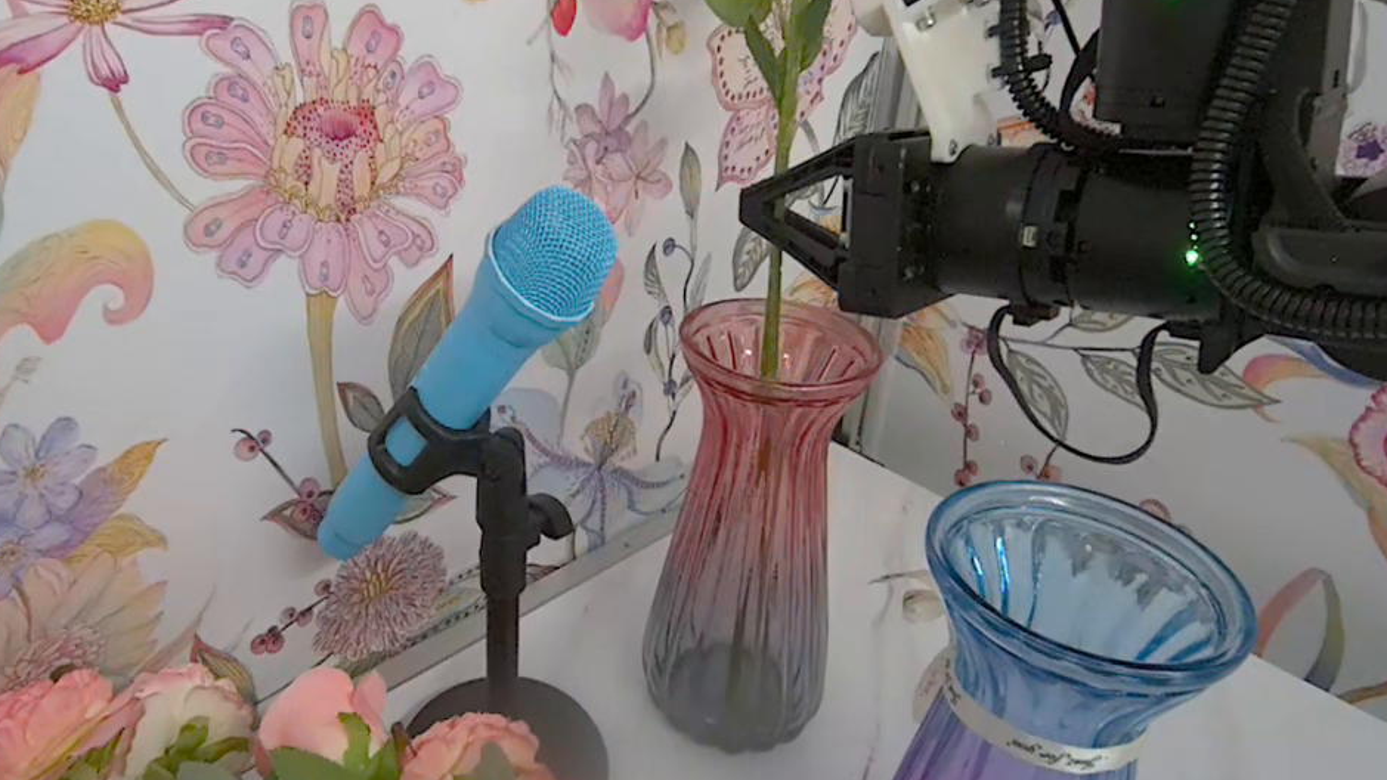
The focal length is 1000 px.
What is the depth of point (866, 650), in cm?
62.2
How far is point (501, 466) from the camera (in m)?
0.44
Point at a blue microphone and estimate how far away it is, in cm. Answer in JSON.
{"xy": [551, 253], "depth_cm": 37.3}
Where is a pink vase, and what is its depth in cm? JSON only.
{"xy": [737, 593], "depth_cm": 51.2}
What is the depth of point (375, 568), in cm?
58.8
